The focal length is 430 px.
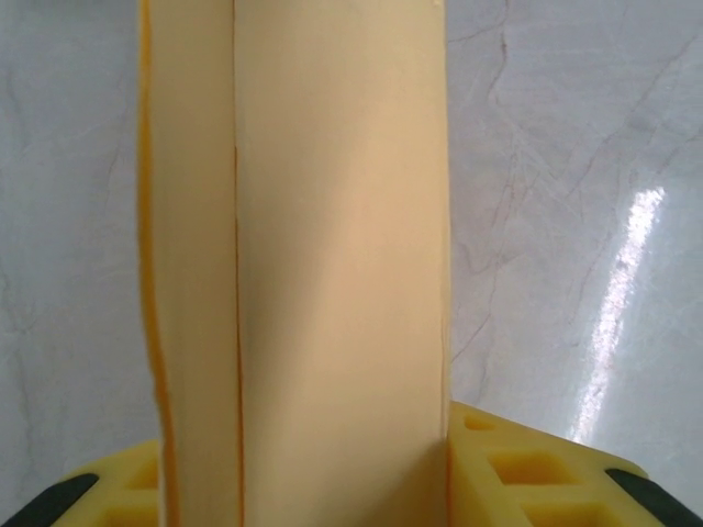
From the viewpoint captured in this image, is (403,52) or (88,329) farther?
(88,329)

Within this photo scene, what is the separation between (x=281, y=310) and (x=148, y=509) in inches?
1.28

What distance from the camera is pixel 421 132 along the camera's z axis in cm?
6.6

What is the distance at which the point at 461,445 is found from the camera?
2.79 inches

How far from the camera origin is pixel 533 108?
17.7cm

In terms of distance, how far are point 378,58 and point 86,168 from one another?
17.7 centimetres

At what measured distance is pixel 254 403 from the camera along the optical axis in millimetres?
61

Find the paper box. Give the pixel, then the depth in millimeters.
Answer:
(330,253), 63 millimeters

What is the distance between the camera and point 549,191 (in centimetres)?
17.4

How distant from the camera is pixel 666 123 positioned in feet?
0.562

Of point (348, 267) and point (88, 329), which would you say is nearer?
point (348, 267)

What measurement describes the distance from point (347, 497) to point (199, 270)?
0.130 ft

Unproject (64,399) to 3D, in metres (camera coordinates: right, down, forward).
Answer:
(-0.122, 0.058, 0.185)

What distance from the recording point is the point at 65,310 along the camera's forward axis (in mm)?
188

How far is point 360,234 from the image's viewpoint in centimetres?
6.4

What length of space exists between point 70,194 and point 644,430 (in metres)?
0.258

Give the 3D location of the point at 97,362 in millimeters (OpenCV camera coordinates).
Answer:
(-107, 42, 185)

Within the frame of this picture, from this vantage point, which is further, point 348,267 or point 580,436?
point 580,436
